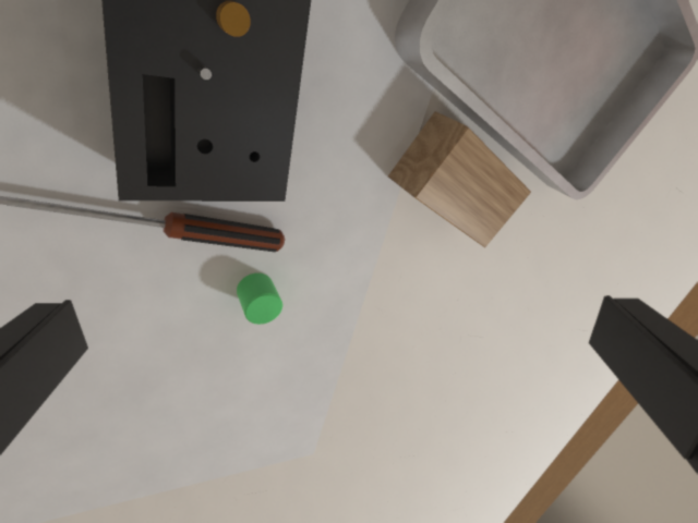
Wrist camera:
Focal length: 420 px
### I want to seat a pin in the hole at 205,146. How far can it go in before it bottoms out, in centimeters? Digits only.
1

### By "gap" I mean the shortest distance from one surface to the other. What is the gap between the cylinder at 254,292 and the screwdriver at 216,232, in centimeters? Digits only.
2

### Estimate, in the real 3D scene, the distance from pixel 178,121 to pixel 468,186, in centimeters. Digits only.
20

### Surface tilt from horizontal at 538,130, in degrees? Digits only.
0

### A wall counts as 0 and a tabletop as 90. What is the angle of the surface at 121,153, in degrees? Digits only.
89

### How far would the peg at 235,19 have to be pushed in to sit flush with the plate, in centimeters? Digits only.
1

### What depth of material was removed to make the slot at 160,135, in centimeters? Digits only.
2

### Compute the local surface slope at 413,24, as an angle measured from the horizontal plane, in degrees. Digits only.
90

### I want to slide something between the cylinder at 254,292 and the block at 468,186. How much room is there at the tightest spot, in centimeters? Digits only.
12

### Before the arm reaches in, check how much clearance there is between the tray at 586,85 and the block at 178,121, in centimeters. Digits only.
7

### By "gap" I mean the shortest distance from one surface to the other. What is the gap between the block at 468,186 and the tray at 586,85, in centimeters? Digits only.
1

